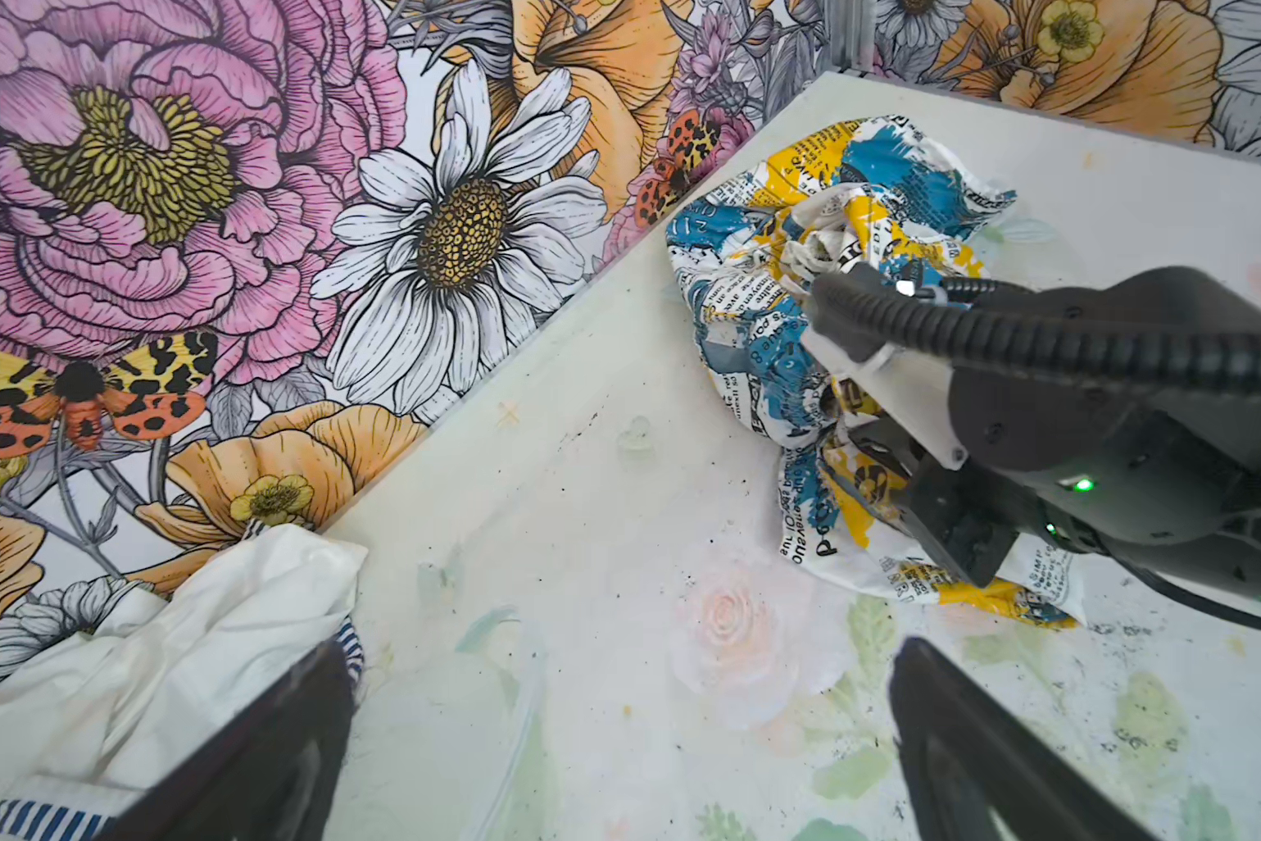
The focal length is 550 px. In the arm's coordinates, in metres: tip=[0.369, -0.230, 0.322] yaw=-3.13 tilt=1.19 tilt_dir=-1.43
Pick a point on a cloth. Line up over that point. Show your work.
Cloth: pixel (853, 220)
Spot straight below the gripper: (773, 808)
Gap right in the image ≈ 0.123 m
Gap up in the image ≈ 0.310 m
Image right, in the arm's axes = (cos(yaw), sin(yaw)) = (cos(-3.13), sin(-3.13)) = (-1.000, -0.012)
Image up, in the arm's axes = (-sin(yaw), cos(yaw)) = (0.012, -1.000)
Move = gap right × image right + gap up × image up = 0.123 × (-1.000, -0.012) + 0.310 × (0.012, -1.000) = (-0.119, -0.311) m
Goal = tip + move = (0.369, -0.230) + (-0.119, -0.311) = (0.250, -0.541) m
Distance to move = √((-0.119)² + (-0.311)²) = 0.333 m
Already lined up (within 0.02 m)? 0.333 ≥ 0.02, so no
